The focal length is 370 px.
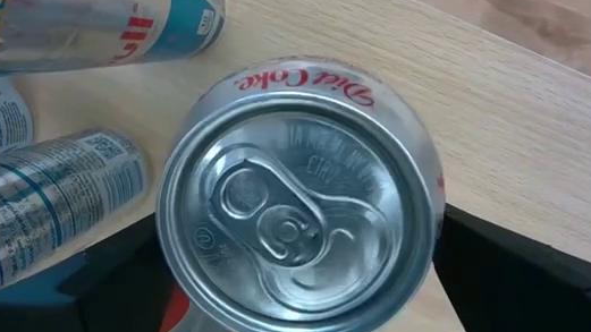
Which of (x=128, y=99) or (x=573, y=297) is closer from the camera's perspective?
(x=573, y=297)

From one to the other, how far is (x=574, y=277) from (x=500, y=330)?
2.2 centimetres

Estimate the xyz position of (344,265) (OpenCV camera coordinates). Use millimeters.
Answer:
(11, 22, 82)

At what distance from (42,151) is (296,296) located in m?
0.14

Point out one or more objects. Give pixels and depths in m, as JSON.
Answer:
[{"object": "Diet Coke can", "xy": [298, 224], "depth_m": 0.080}]

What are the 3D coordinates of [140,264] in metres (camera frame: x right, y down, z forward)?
(-0.031, 0.020, 0.072)

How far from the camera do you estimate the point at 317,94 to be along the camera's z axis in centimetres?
7.5

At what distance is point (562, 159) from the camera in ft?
0.60

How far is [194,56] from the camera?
0.626 ft

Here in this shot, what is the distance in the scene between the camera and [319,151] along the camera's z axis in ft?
0.26

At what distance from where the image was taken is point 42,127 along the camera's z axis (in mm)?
215

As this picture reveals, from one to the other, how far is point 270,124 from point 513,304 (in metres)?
0.06

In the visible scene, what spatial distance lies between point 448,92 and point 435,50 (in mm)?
21

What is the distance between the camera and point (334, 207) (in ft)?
0.26

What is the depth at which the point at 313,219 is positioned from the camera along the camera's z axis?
0.263 ft

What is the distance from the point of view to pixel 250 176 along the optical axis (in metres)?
0.08

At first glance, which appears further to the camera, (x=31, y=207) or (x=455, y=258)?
(x=31, y=207)

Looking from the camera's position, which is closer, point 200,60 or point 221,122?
point 221,122
